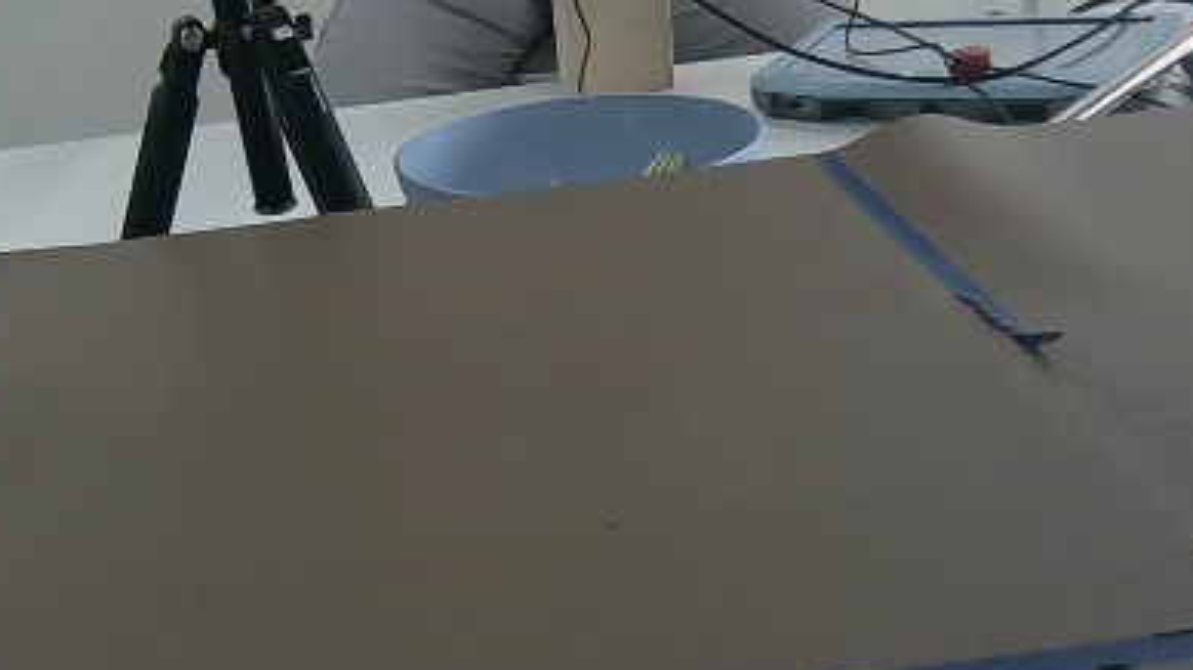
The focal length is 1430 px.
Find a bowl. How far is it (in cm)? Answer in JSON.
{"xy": [585, 136], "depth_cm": 83.6}
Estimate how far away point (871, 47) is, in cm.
116.2
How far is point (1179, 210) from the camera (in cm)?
55.4
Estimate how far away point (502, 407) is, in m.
0.46
